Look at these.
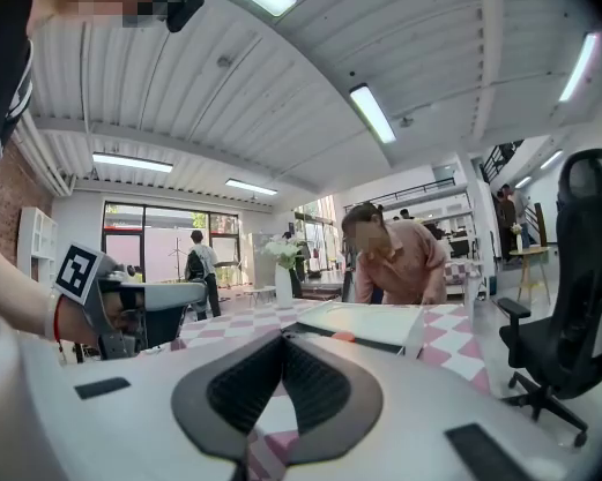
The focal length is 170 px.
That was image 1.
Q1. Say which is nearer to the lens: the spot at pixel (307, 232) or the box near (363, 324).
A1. box near (363, 324)

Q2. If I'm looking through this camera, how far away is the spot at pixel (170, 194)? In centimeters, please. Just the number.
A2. 338

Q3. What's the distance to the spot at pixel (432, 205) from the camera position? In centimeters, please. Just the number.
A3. 594

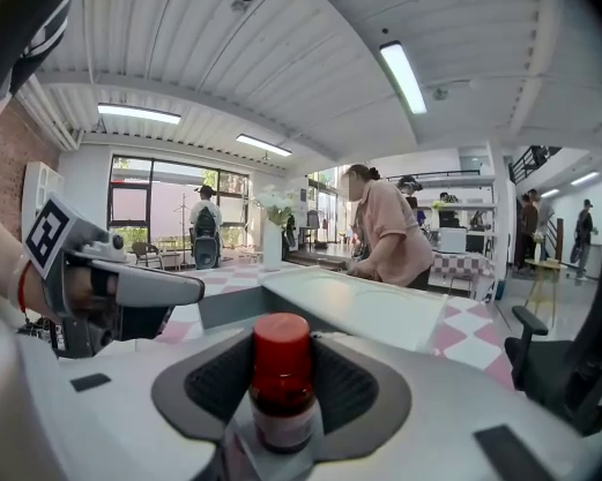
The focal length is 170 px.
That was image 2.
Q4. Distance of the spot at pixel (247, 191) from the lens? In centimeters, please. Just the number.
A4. 481

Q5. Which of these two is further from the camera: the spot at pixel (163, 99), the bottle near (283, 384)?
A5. spot at pixel (163, 99)

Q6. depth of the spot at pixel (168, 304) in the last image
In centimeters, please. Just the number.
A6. 12

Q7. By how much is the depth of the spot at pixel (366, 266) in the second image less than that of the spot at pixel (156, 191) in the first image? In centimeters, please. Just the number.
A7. 231

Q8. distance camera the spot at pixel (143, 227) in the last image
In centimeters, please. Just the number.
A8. 311

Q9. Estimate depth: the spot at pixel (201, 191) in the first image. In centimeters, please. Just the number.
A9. 394

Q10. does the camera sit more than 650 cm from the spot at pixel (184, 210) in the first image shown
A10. no

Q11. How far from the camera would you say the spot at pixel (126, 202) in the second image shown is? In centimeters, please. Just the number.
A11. 277

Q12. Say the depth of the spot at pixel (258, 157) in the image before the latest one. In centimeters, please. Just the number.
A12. 297

